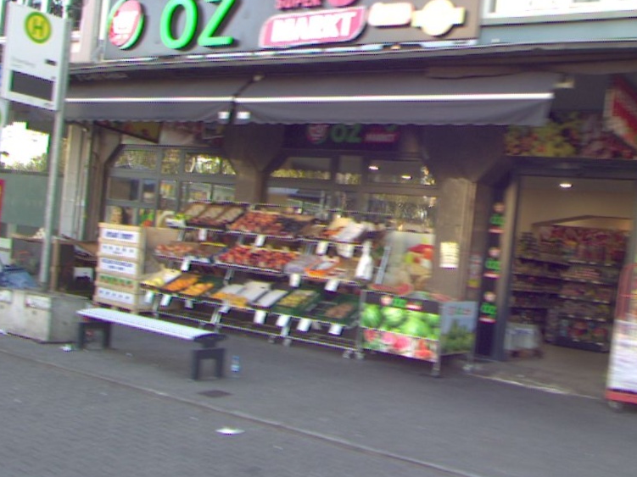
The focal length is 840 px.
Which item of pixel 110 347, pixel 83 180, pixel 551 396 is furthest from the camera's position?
pixel 83 180

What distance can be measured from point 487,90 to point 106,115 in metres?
5.58

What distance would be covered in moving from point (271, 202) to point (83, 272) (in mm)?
3424

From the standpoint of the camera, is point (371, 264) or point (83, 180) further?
point (83, 180)

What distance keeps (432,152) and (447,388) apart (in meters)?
3.23

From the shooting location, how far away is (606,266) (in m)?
13.7

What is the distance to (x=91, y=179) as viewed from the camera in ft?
49.2

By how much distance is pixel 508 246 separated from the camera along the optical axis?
1065 centimetres

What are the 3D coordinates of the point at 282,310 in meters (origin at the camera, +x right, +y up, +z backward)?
(-0.44, -0.89, -10.86)

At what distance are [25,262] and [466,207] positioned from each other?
7.45m

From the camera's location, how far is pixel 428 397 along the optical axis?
852cm

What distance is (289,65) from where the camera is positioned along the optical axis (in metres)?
9.60

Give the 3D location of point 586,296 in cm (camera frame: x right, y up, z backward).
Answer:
(461, -97, -1395)

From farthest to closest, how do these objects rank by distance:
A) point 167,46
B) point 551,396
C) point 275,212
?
point 275,212 → point 167,46 → point 551,396

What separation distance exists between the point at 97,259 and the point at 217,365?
6.49 meters

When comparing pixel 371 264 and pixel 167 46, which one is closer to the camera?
pixel 371 264

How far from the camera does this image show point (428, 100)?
8.43 meters

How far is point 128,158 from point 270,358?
6533mm

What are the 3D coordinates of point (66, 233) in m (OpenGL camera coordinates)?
(-4.40, 0.06, -15.47)

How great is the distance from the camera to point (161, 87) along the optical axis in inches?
442

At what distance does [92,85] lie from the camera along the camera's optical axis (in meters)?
12.3

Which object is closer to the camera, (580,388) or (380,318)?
(580,388)

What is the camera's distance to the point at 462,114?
8154 mm
